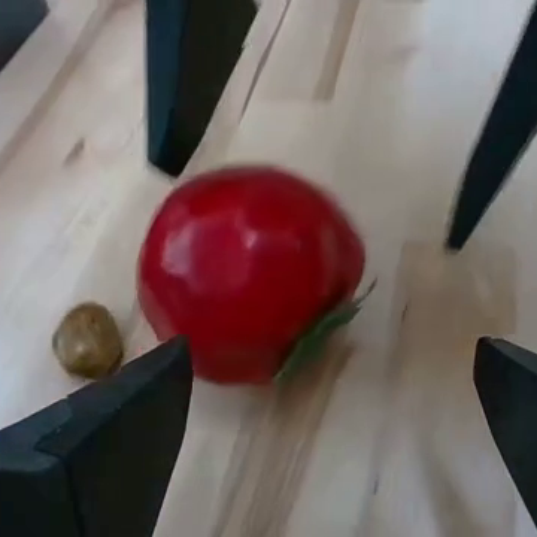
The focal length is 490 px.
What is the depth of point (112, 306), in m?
0.196
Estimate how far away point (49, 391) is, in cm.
17.9
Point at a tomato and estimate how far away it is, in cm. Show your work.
Pixel: (252, 246)
Edge pixels: (171, 194), (307, 330)
Span in pixels = sqrt((307 - 171)^2 + (330 - 194)^2) = 192 px
True span ≈ 5.1 cm
Depth = focal length * true span / span in pixels = 490 * 5.1 / 192 = 13.0 cm
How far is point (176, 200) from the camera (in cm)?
12.8
